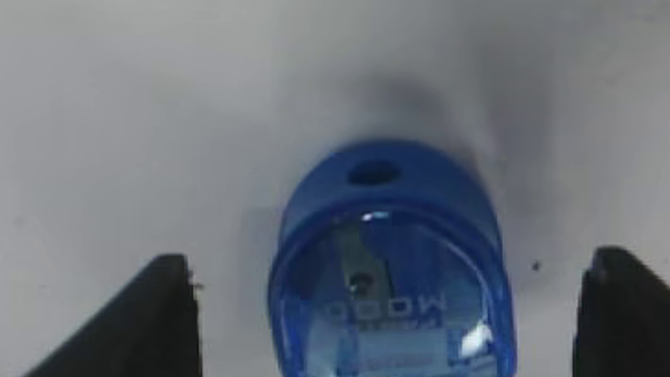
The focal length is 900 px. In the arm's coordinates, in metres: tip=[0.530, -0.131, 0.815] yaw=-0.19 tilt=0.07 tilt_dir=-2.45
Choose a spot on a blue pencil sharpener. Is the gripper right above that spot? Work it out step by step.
Blue pencil sharpener: pixel (391, 293)
Spot straight below the gripper: (385, 244)
Offset right in the image ≈ 0.001 m
Offset up in the image ≈ -0.008 m
Image right, in the arm's axes = (cos(yaw), sin(yaw)) = (cos(-0.19), sin(-0.19)) = (0.982, -0.189)
Image up, in the arm's axes = (-sin(yaw), cos(yaw)) = (0.189, 0.982)
Move = offset right × image right + offset up × image up = 0.001 × (0.982, -0.189) + (-0.008) × (0.189, 0.982) = (-0.001, -0.008) m
Goal = tip + move = (0.530, -0.131) + (-0.001, -0.008) = (0.529, -0.139) m
Length of the move = √((-0.001)² + (-0.008)²) = 0.008 m
Lined up (within 0.02 m)? 0.008 < 0.02, so yes
